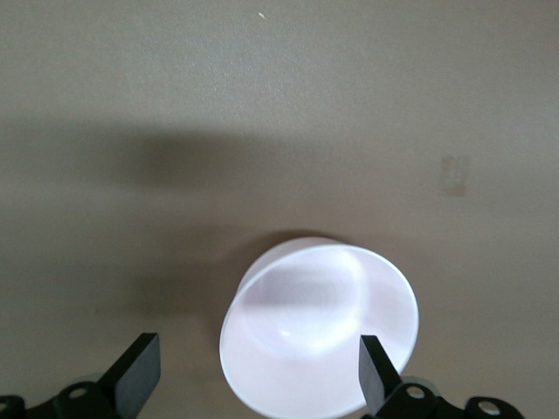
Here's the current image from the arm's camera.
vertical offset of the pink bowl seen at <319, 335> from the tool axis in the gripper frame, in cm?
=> 3.4 centimeters down.
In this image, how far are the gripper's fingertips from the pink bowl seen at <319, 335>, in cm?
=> 9.3 centimeters.
